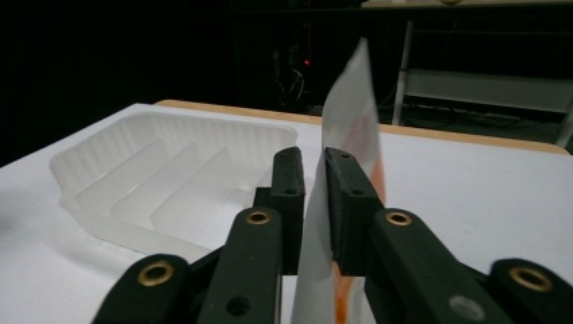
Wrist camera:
The estimated distance from the tray located at x=169, y=182 to pixel x=507, y=212 is 14.2 inches.
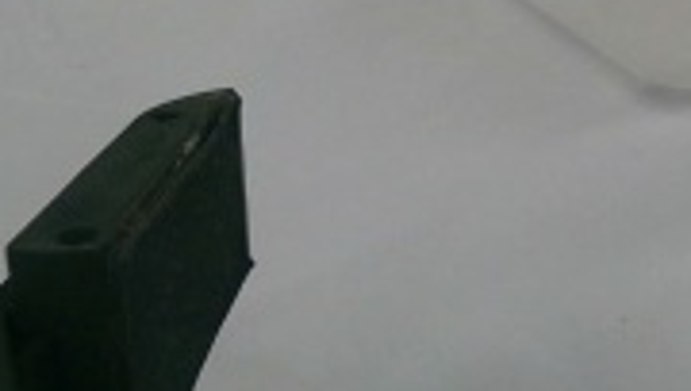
The estimated distance from pixel x=358, y=389 to pixel x=508, y=300 is 1.5 inches.
